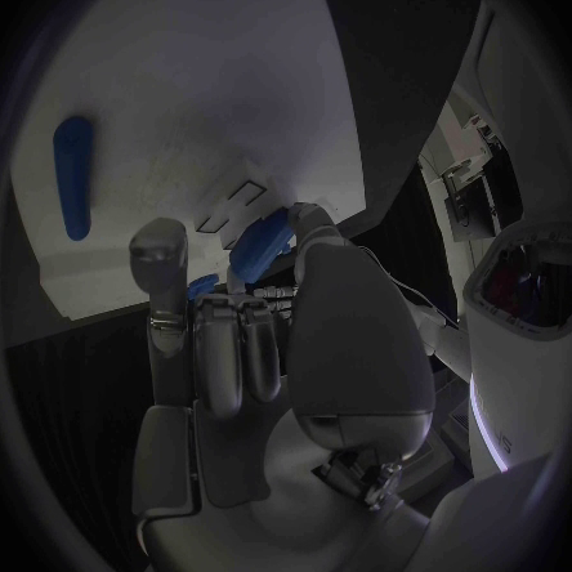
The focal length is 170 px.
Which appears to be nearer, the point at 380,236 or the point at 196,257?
the point at 196,257

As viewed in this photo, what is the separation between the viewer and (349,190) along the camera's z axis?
19.0 cm

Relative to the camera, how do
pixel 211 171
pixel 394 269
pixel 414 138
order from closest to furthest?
pixel 211 171 < pixel 414 138 < pixel 394 269

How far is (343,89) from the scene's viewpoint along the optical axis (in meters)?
0.063

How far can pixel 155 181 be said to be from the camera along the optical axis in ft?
0.226

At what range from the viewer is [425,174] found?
1041 mm

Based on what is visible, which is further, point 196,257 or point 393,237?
point 393,237

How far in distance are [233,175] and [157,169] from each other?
0.044 m

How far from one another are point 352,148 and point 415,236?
127.9 centimetres

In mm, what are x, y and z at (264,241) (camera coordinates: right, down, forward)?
(-16, -27, 130)

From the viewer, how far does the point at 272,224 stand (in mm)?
126

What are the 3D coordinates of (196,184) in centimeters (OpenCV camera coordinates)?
(-5.4, -4.9, 8.9)

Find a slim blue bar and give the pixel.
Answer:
(72, 177)

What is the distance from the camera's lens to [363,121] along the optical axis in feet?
0.292

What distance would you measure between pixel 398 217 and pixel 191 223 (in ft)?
4.428

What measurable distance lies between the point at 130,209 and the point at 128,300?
0.221 metres

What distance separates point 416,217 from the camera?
101.0cm

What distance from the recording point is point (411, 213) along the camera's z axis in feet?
3.359
